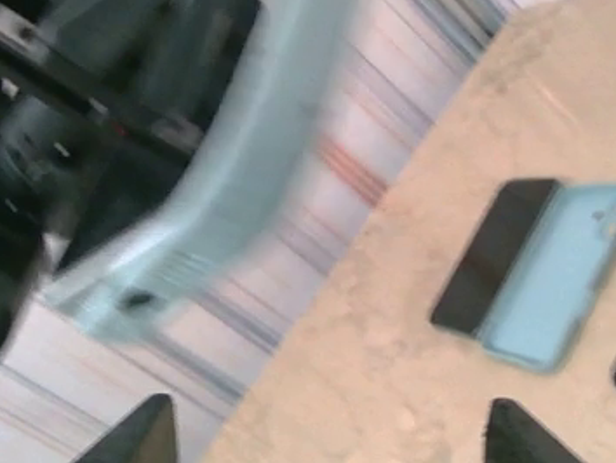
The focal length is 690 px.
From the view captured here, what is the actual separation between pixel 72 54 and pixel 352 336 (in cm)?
50.5

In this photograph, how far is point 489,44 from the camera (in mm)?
815

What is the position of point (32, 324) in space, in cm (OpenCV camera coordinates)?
(-29.1, 9.8, 73.5)

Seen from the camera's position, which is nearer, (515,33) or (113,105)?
(113,105)

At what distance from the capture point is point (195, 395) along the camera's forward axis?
810 mm

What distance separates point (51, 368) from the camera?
74.8 centimetres

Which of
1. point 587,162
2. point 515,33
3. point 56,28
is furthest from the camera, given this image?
point 515,33

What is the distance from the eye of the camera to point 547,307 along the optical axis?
0.475 m

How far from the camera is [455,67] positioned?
0.873 meters

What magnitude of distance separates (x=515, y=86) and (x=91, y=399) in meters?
0.571

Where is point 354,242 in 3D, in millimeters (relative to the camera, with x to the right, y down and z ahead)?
(53, 12, 775)

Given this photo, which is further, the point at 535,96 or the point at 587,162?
the point at 535,96

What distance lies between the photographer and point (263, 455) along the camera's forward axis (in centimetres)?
65.3

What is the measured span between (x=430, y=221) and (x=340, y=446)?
0.233 m

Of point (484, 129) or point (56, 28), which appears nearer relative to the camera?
point (56, 28)

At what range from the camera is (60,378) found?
0.752 metres

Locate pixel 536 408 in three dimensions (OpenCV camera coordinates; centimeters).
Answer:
(14.6, 11.2, 43.5)

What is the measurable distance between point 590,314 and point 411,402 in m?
0.157

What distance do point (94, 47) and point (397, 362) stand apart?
0.442 m

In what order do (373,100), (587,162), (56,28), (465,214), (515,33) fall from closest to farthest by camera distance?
(56,28) → (587,162) → (465,214) → (515,33) → (373,100)

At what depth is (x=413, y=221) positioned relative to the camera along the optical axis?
2.302 ft

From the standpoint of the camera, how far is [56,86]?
206 millimetres

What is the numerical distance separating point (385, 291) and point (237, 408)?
0.221 m
